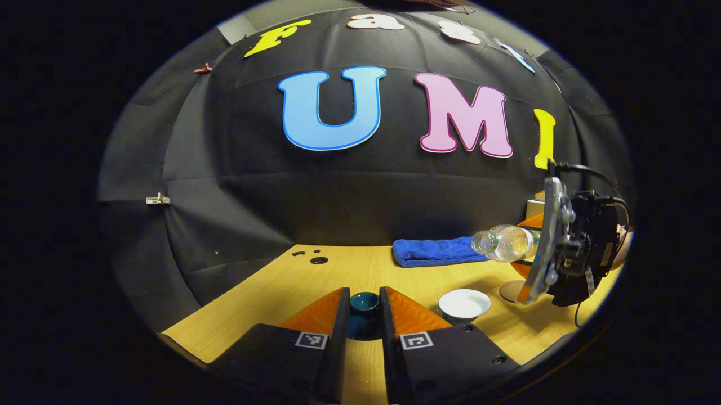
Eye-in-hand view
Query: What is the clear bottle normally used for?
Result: Holding drinks
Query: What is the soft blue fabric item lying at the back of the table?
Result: A folded towel
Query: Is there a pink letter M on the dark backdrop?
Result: Yes, a pink letter M is on the dark backdrop.
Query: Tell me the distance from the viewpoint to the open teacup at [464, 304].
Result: The depth is 0.183 m.
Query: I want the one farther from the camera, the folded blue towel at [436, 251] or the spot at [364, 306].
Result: The more distant is the folded blue towel.
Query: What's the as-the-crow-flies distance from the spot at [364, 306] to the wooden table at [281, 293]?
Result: They're about 0.271 m apart.
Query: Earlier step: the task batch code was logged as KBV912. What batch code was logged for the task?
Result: The batch code logged was KBV912.
